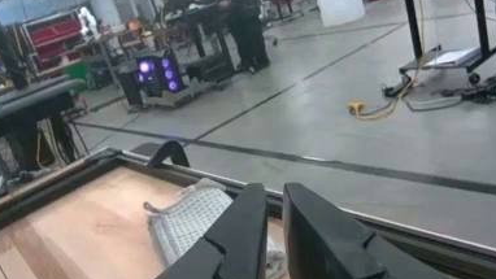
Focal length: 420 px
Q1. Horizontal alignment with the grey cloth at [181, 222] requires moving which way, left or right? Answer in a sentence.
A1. To center on the grey cloth at [181, 222], the arm must translate left.

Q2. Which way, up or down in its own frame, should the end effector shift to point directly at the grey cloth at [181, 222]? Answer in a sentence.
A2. For pointing at the grey cloth at [181, 222], the required vertical shift in the gripper frame is down.

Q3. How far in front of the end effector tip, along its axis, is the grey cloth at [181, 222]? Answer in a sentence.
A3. Along where the gripper points, the separation between its tips and the grey cloth at [181, 222] is 0.313 m.

